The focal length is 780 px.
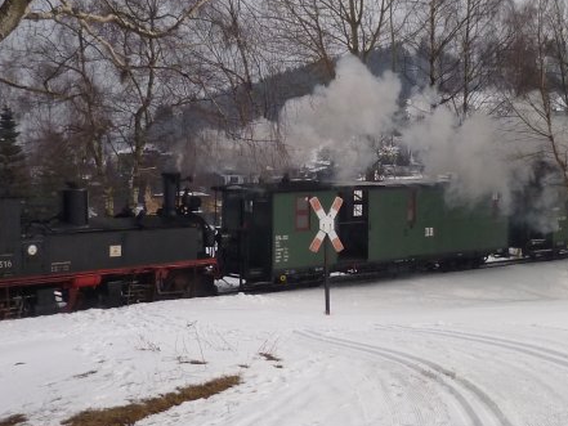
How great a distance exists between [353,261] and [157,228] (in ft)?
19.6

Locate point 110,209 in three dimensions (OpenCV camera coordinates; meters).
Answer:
(-5.27, -0.17, 25.03)

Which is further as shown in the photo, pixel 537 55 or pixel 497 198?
pixel 497 198

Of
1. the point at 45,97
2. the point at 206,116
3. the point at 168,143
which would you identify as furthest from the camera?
the point at 168,143

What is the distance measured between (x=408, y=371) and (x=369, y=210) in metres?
13.4

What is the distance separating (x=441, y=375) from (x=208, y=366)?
2.50 metres

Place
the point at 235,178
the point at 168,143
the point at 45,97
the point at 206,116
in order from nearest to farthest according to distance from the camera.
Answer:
the point at 45,97 → the point at 206,116 → the point at 168,143 → the point at 235,178

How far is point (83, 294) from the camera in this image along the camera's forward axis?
1788cm

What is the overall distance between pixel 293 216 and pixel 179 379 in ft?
41.2

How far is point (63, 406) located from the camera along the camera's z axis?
24.0 feet

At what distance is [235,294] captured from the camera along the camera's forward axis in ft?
66.6

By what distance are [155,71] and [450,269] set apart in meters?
18.6

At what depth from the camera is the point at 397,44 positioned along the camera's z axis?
2608 cm

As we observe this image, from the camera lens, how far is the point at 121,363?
30.2 ft

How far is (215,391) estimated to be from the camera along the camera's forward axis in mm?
7434

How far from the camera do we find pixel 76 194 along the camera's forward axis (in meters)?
17.4

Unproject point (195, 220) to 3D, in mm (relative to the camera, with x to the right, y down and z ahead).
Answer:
(-2104, 156, 19504)

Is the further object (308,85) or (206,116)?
(308,85)

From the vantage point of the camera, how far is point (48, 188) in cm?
3334

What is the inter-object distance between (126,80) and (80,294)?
11.3 m

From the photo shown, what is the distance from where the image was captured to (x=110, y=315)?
14324mm

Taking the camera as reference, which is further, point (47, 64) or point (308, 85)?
point (308, 85)

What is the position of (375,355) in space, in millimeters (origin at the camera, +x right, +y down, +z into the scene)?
(1108, 1690, 9406)
